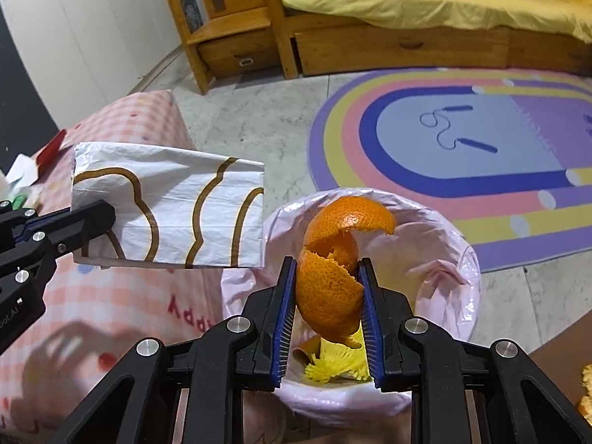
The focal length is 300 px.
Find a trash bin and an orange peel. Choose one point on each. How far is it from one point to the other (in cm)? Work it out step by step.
Trash bin: at (427, 262), depth ≈ 35.9 cm
Orange peel: at (329, 299), depth ≈ 9.9 cm
Gap in the image plane ≈ 13.5 cm
Depth gap = 35.9 − 9.9 = 26.0 cm
Straight-line distance = √(gap in the image plane² + depth gap²) = √(13.5² + 26.0²) = 29.3 cm
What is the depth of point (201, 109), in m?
1.220
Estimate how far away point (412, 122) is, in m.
0.914
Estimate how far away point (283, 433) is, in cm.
31.2
